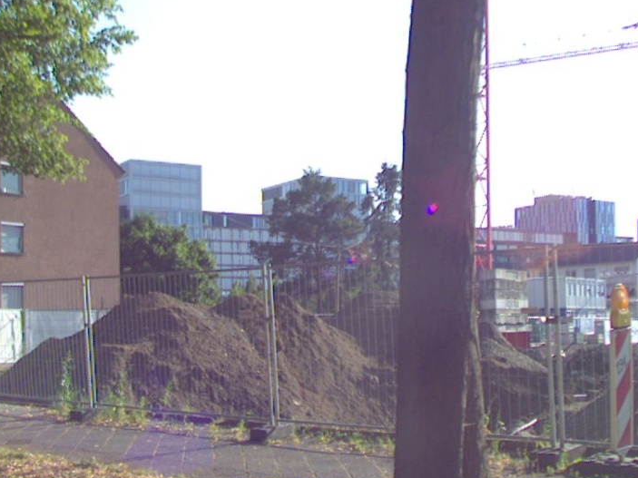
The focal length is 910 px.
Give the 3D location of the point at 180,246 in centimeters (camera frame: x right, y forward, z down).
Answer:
(-1145, 7355, 60)

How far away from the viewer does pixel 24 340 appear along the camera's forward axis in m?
30.5

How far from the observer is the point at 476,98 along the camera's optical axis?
538 cm

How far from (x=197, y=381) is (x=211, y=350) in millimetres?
1436

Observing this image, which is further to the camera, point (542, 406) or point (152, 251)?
point (152, 251)

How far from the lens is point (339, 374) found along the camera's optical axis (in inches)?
896

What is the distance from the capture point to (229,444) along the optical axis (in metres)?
10.0

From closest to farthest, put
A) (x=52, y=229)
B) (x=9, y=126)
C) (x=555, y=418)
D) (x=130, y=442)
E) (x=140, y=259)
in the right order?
(x=130, y=442) < (x=9, y=126) < (x=555, y=418) < (x=52, y=229) < (x=140, y=259)

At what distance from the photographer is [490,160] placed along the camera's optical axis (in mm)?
51440

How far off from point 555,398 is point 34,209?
28.3 meters

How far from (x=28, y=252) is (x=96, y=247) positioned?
416 cm

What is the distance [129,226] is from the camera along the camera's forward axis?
7242cm

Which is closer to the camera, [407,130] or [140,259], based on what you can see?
[407,130]

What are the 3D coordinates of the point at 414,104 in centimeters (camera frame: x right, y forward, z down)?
(55, 547, -76)

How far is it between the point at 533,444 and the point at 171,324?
888 centimetres

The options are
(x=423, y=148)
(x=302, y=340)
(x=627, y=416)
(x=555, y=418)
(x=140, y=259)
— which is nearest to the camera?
(x=423, y=148)

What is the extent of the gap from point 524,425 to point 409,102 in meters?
16.7

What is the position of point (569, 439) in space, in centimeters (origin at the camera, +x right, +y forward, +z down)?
(464, 1712, 366)

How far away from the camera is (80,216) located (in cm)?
4476

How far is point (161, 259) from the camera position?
231ft

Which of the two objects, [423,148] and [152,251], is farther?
[152,251]

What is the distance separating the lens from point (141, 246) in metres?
70.7

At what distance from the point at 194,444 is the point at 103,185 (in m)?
37.7
